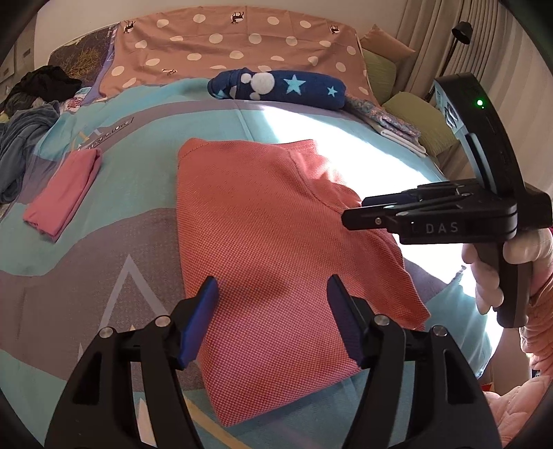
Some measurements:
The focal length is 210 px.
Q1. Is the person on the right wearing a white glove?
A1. Yes, a white glove.

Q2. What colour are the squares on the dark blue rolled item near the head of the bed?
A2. It has stars, not squares; they're light blue.

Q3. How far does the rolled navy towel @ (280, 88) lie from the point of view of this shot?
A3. Roughly 45.2 centimeters

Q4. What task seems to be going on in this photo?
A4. Someone seems to be using hand-held grippers to fold or spread out a cloth on a bed.

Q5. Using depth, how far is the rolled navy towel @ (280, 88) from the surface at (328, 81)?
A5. Roughly 12.5 centimeters

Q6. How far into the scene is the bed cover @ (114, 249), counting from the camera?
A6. Roughly 16.3 centimeters

